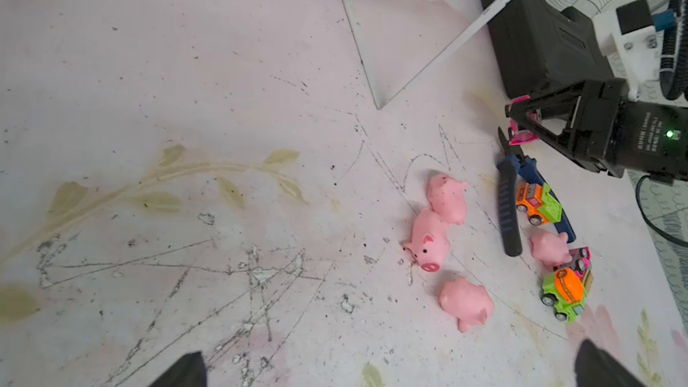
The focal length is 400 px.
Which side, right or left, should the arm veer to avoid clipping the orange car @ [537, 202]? left
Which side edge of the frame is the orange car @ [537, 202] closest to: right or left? right
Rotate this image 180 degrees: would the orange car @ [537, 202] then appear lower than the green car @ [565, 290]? yes
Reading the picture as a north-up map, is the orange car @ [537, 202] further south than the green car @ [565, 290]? no
